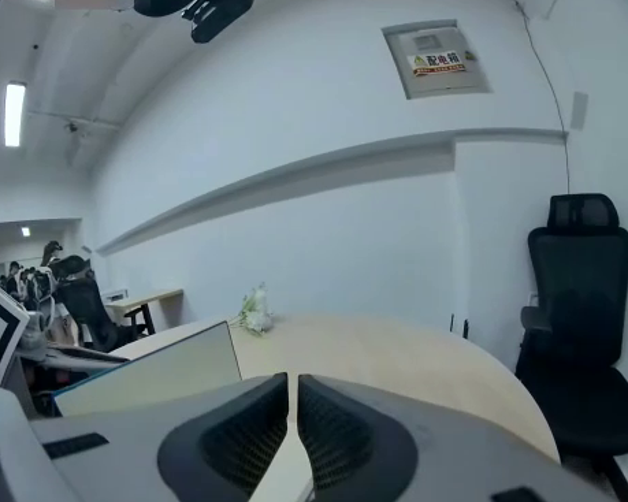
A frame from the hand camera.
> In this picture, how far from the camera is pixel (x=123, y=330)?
about 132.2cm
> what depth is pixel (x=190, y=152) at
about 143.3cm
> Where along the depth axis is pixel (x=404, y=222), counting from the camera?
about 108.1cm
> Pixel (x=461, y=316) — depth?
about 94.3cm
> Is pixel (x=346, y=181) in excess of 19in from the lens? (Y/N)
Y
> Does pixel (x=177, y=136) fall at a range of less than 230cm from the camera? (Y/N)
Y
